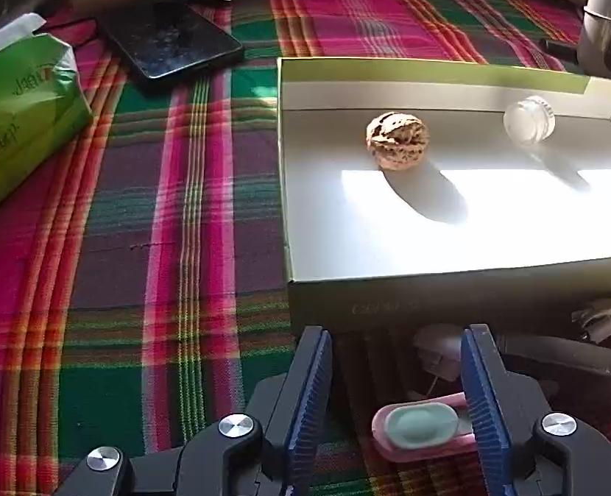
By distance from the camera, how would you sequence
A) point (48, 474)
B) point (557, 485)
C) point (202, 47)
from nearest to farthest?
point (557, 485) → point (48, 474) → point (202, 47)

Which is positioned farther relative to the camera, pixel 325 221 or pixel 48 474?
pixel 325 221

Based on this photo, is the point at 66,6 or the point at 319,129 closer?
the point at 319,129

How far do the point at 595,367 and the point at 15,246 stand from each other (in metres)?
0.259

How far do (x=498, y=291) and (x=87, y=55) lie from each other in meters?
0.337

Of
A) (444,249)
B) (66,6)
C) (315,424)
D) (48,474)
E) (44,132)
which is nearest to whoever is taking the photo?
(315,424)

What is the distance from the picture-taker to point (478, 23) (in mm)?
367

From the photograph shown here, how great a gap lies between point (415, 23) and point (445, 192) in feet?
0.707

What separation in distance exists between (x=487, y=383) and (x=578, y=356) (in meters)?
0.072

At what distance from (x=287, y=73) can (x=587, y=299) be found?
0.191 metres

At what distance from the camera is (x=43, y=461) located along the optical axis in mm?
136

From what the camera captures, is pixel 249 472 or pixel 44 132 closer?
pixel 249 472

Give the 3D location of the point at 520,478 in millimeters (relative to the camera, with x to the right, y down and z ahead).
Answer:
(35, 41, 64)

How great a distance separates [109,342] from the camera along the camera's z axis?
0.552 feet

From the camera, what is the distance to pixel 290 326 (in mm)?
173

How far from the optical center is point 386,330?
169mm

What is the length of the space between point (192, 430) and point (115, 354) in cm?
4.4

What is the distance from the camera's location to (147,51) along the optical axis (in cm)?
29.1

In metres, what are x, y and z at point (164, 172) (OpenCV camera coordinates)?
(-0.075, -0.038, 0.228)

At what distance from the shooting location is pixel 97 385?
0.515 ft

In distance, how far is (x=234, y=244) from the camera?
19.8cm

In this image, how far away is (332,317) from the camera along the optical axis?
15.9 cm

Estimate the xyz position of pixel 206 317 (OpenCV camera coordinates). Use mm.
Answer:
(-40, 27, 175)
